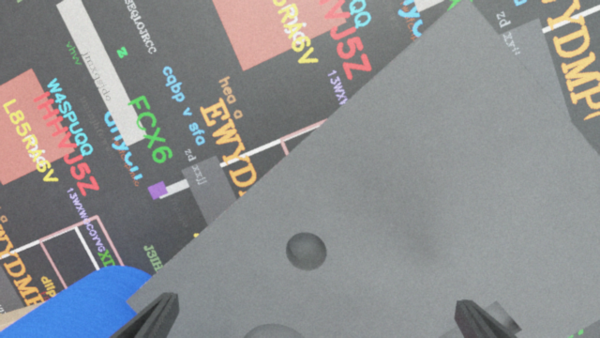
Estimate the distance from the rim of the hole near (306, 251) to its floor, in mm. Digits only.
8
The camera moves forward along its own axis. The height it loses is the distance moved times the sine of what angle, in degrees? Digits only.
75
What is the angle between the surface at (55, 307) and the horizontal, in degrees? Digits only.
88
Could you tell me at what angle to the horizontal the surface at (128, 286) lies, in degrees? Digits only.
87
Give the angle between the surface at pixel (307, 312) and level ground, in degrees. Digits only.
0
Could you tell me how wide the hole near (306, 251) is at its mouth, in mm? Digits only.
17
